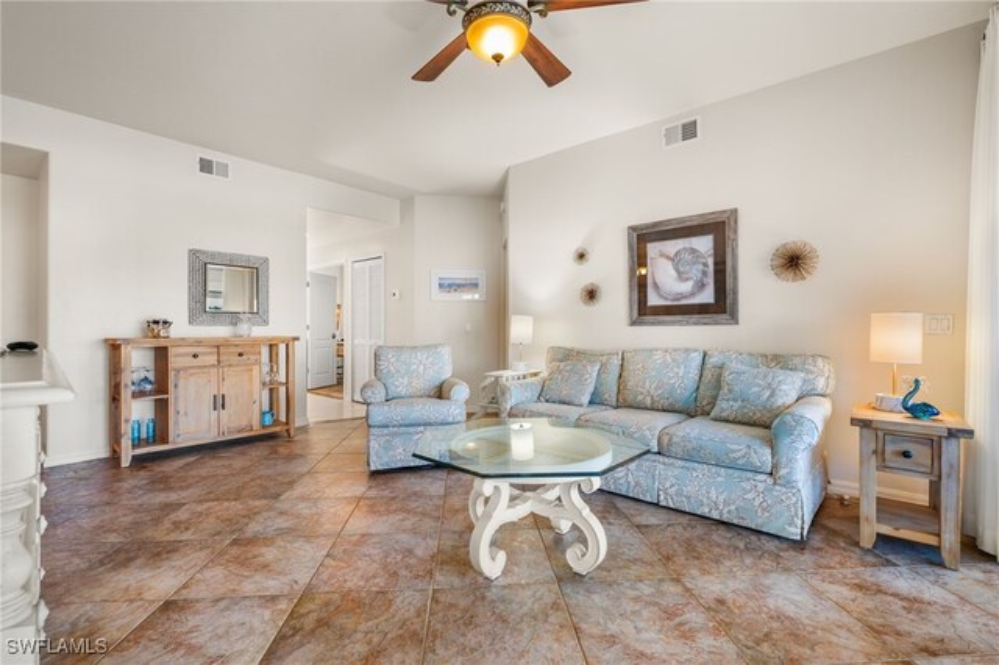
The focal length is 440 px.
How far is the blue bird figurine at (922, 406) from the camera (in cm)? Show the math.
Opposite edges: (913, 379), (936, 417)
Actual span ≈ 22.4 cm
Span in the image = √((936 − 913)² + (417 − 379)²) = 44 px
Depth = focal length × actual span ÷ span in the image = 440 × 22.4 ÷ 44 = 224.0 cm
